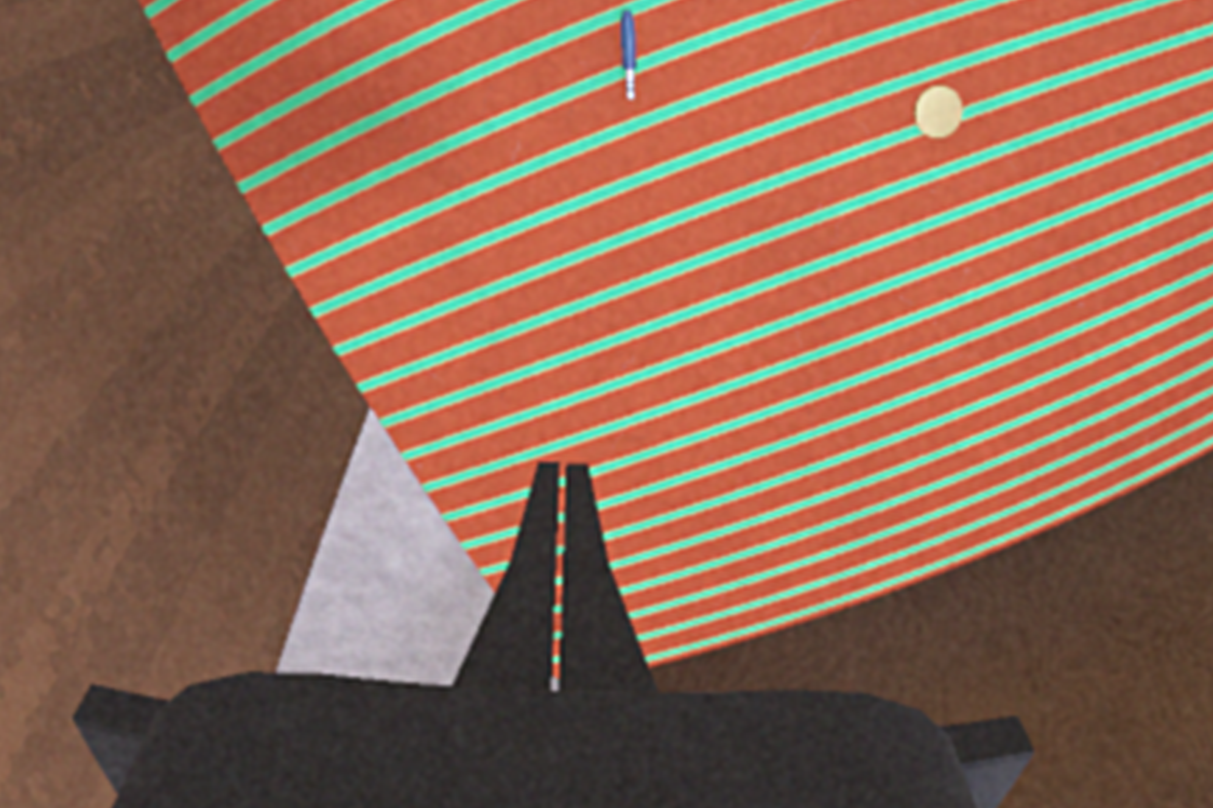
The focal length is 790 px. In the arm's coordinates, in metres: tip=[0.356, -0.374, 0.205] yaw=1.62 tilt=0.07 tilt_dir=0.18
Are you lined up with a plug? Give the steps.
Plug: at (627, 51)
Going straight down, the gripper lands at: (568, 111)
Offset right in the picture ~ 0.025 m
Offset up in the picture ~ 0.030 m
Picture right, in the arm's axes = (cos(yaw), sin(yaw)) = (cos(1.62), sin(1.62)) = (-0.049, 0.999)
Picture up, in the arm's axes = (-sin(yaw), cos(yaw)) = (-0.999, -0.049)
Move = offset right * picture right + offset up * picture up = 0.025 * (-0.049, 0.999) + 0.030 * (-0.999, -0.049) = (-0.031, 0.024) m
Target = tip + move = (0.356, -0.374) + (-0.031, 0.024) = (0.325, -0.350) m
Length of the move = sqrt((-0.031)**2 + 0.024**2) = 0.039 m
Lined up (within 0.02 m)? 0.039 >= 0.02, so no
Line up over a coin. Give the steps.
Coin: at (937, 110)
Going straight down, the gripper lands at: (568, 111)
Offset right in the picture ~ 0.178 m
Offset up in the picture ~ 0.014 m
Picture right, in the arm's axes = (cos(yaw), sin(yaw)) = (cos(1.62), sin(1.62)) = (-0.049, 0.999)
Picture up, in the arm's axes = (-sin(yaw), cos(yaw)) = (-0.999, -0.049)
Move = offset right * picture right + offset up * picture up = 0.178 * (-0.049, 0.999) + 0.014 * (-0.999, -0.049) = (-0.023, 0.177) m
Target = tip + move = (0.356, -0.374) + (-0.023, 0.177) = (0.333, -0.197) m
Length of the move = sqrt((-0.023)**2 + 0.177**2) = 0.178 m
Lined up to begin with (within 0.02 m)? 0.178 >= 0.02, so no
